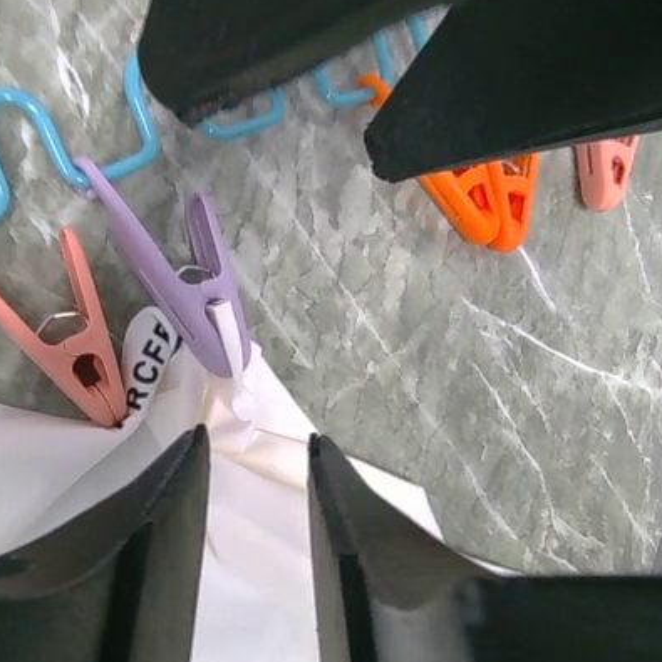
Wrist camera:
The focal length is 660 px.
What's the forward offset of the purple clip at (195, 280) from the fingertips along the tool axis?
About 7.4 cm
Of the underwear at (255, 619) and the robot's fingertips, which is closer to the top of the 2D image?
The robot's fingertips
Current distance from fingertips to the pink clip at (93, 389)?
About 6.6 cm
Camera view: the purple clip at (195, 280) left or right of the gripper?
Left
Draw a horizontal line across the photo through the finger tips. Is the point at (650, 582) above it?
No
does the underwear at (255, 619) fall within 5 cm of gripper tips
No
